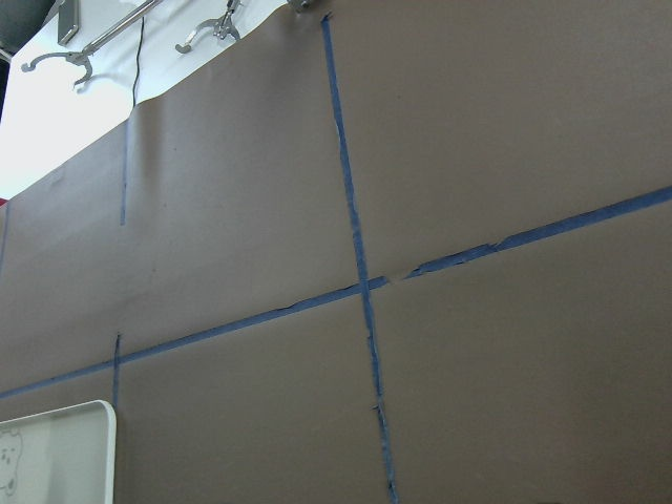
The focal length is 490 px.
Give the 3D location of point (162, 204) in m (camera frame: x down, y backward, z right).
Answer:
(-0.066, -0.694, -0.250)

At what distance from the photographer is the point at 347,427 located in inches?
17.52

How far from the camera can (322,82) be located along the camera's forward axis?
0.569m

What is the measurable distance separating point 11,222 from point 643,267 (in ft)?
3.544

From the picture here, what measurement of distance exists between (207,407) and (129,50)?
34.62 inches

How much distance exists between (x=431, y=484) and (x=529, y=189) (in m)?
0.254

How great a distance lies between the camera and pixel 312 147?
0.554 meters

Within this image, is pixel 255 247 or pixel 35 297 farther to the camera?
pixel 35 297

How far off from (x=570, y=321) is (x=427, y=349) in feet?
0.382

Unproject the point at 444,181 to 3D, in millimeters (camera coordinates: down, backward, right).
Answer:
(-64, -450, 100)

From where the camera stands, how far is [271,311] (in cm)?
53.1

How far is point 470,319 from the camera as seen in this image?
405 mm

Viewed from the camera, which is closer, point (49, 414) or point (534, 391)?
point (534, 391)

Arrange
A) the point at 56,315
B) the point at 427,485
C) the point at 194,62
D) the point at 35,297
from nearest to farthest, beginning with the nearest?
the point at 427,485
the point at 56,315
the point at 35,297
the point at 194,62

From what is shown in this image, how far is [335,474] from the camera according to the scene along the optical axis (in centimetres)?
44.1

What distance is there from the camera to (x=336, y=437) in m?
0.449

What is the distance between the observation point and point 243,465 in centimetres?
50.2

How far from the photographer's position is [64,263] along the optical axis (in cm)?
81.2

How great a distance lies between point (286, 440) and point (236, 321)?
0.146m

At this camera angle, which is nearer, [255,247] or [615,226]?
[615,226]

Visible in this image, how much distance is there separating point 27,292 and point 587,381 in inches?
35.20

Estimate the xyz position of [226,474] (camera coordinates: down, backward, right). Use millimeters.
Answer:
(236, -512, -117)

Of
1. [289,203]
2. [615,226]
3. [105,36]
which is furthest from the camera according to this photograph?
[105,36]
